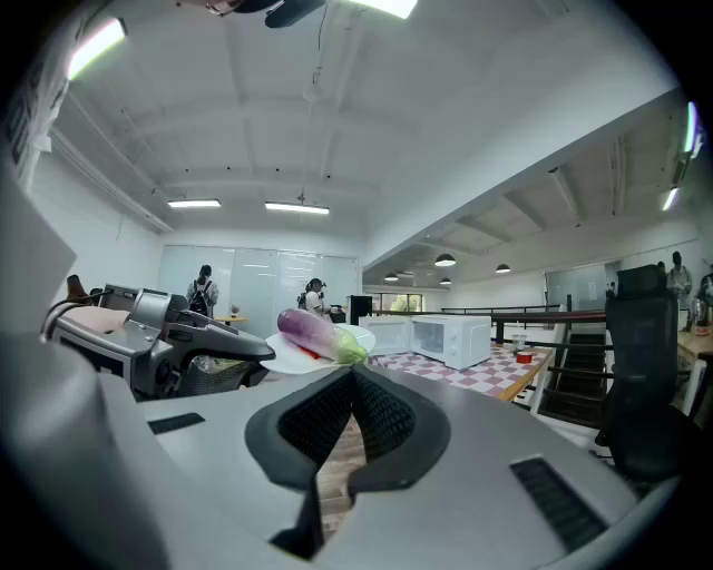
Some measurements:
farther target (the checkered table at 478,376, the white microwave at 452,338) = white microwave
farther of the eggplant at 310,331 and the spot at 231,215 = spot at 231,215
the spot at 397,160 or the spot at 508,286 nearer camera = spot at 397,160
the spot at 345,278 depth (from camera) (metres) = 4.35
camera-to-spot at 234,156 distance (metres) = 2.44
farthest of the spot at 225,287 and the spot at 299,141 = spot at 225,287
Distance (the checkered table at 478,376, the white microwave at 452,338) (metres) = 0.21
